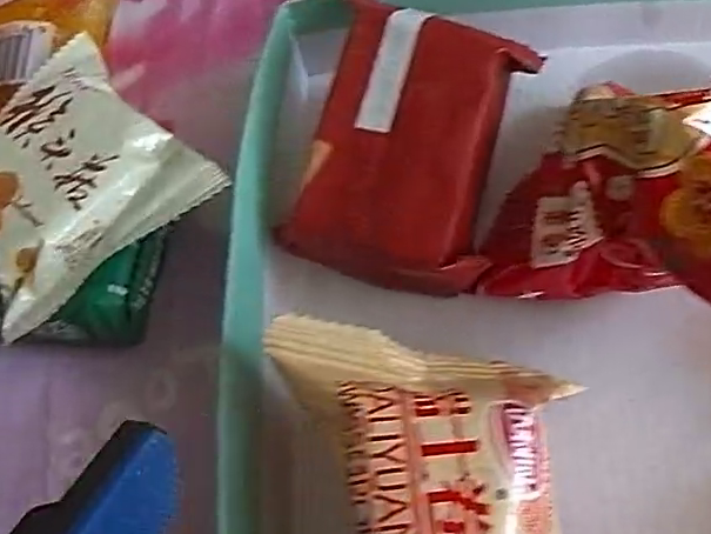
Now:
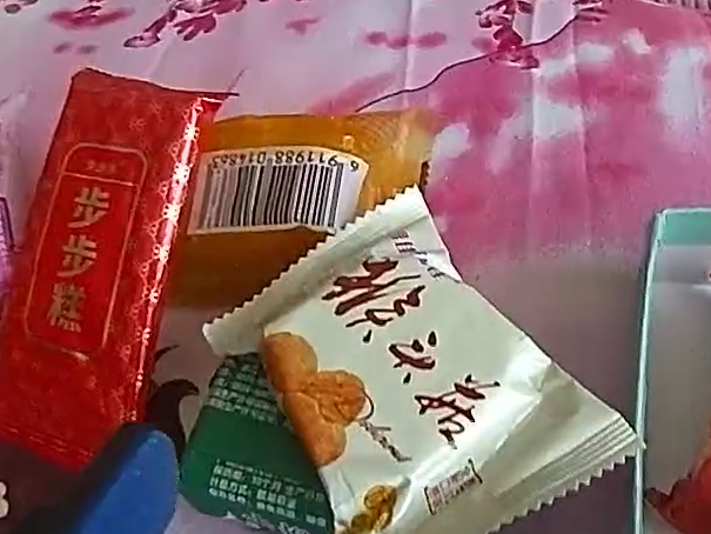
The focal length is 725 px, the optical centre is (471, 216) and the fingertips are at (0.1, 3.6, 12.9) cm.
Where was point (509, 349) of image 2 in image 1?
[132, 131]
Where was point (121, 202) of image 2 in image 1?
out of view
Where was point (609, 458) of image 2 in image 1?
[198, 197]
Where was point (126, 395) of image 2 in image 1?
out of view
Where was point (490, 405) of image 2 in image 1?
[111, 174]
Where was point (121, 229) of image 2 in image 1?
out of view
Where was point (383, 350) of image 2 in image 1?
[36, 150]
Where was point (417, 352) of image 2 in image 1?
[59, 146]
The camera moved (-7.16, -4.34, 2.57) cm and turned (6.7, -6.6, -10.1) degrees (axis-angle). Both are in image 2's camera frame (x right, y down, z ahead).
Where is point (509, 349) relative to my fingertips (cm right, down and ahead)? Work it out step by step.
Same point in image 1: (132, 131)
Lens distortion: too large to triangulate
Depth ≈ 15.4 cm
Right of the camera = (x - centre x) × depth / focal length = (509 - 471) × 15.4 / 725 = 0.8 cm
Down from the camera = (y - centre y) × depth / focal length = (349 - 216) × 15.4 / 725 = 2.8 cm
From the fingertips = (right, down, depth) - fingertips = (0.8, 2.8, 15.4) - (0.1, 3.6, 12.9) = (0.7, -0.8, 2.5) cm
Between the fingers? no
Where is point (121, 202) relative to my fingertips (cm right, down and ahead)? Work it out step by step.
Same point in image 1: out of view, so can't triangulate
Depth ≈ 18.2 cm
Right of the camera ≈ -9.6 cm
Down from the camera ≈ -0.4 cm
From the fingertips = (right, down, depth) - fingertips = (-9.6, -0.4, 18.2) - (0.1, 3.6, 12.9) = (-9.7, -4.0, 5.3) cm
Between the fingers? no
